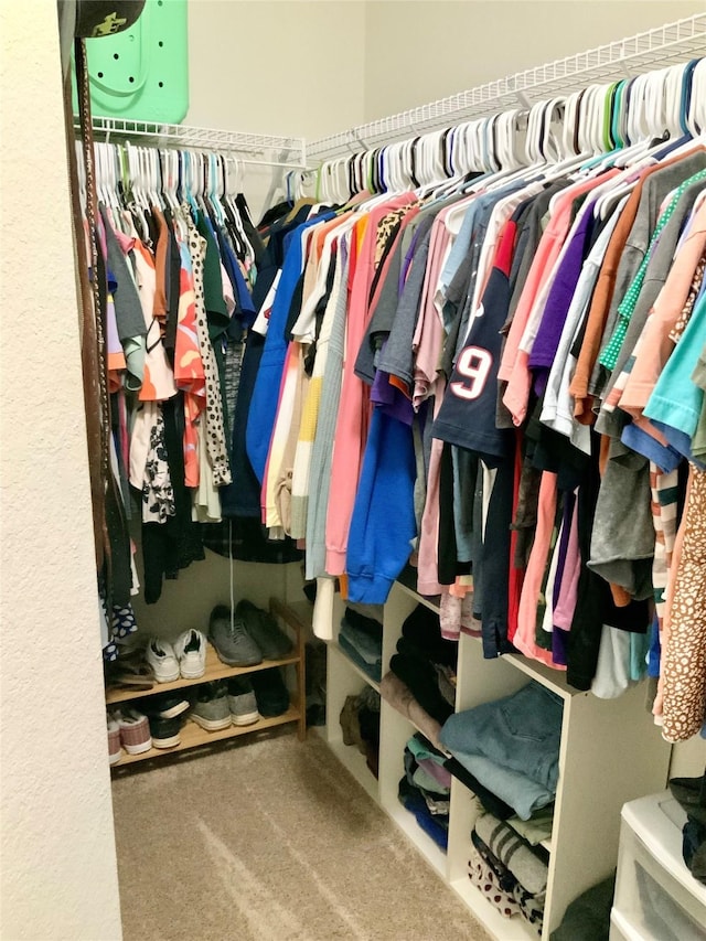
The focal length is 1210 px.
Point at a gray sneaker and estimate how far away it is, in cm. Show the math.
Position in the image: (232, 639)
Edges: (213, 609), (252, 665)
Size in the image = sqrt((252 - 213)^2 + (665 - 609)^2) = 68 px
Physical size: about 22.5 cm
Distance from the camera = focal length * physical size / size in the image = 1210 * 22.5 / 68 = 400.4 cm
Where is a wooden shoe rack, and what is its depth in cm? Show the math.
Position in the image: (221, 671)
Edges: (113, 766), (302, 651)
Size in the image = sqrt((302 - 113)^2 + (766 - 651)^2) = 221 px
Physical size: about 73.6 cm
Distance from the camera = focal length * physical size / size in the image = 1210 * 73.6 / 221 = 403.0 cm
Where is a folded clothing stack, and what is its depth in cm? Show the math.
Position in the image: (511, 748)
Edges: (500, 699), (526, 819)
Size in the image = sqrt((526 - 500)^2 + (819 - 699)^2) = 123 px
Physical size: about 32.5 cm
Distance from the camera = focal length * physical size / size in the image = 1210 * 32.5 / 123 = 319.7 cm
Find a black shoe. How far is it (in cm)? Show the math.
Position in the image: (264, 631)
Edges: (238, 601), (286, 655)
Size in the image = sqrt((286 - 238)^2 + (655 - 601)^2) = 72 px
Physical size: about 24.3 cm
Distance from the camera = focal length * physical size / size in the image = 1210 * 24.3 / 72 = 408.4 cm
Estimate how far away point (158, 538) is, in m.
3.54
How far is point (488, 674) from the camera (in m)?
3.35
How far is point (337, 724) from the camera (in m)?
4.02
